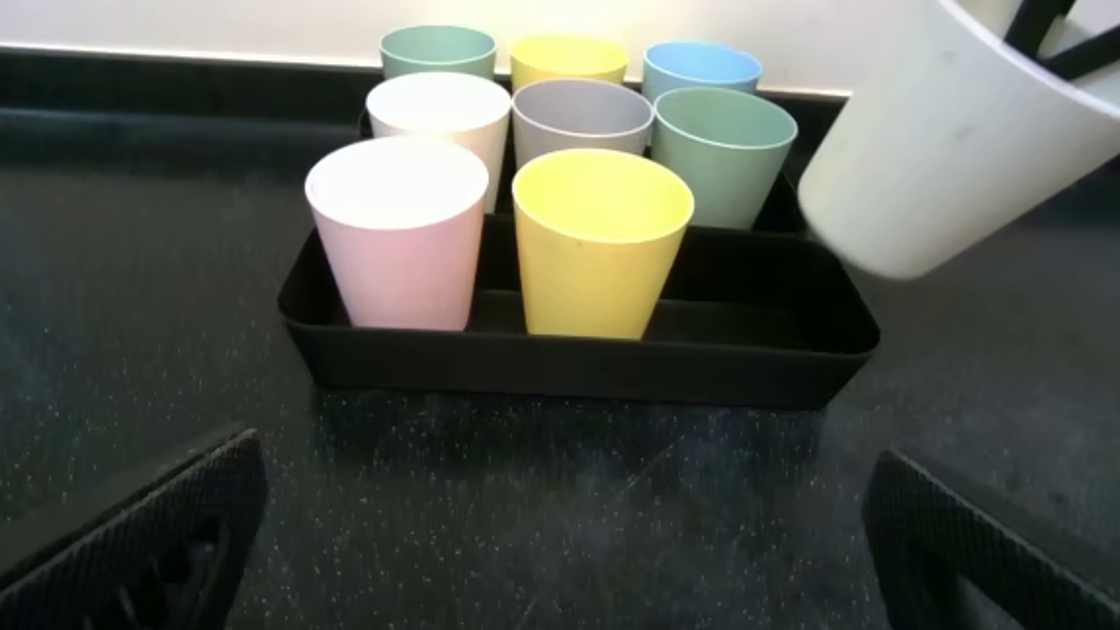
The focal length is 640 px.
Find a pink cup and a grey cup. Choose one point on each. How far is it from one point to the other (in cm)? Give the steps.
Pink cup: pixel (395, 188), depth: about 28.8 cm
Grey cup: pixel (573, 112), depth: about 36.7 cm
Difference across the image: about 10.2 cm
Depth difference = 36.7 - 28.8 = 7.9 cm
Total distance = sqrt(difference across the image^2 + depth difference^2) = sqrt(10.2^2 + 7.9^2) = 12.9 cm
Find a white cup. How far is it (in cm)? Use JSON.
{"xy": [968, 134], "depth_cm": 17.2}
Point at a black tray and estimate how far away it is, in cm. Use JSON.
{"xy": [782, 353], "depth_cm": 26.0}
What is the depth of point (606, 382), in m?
0.278
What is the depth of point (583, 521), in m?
0.244
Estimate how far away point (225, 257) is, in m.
0.362
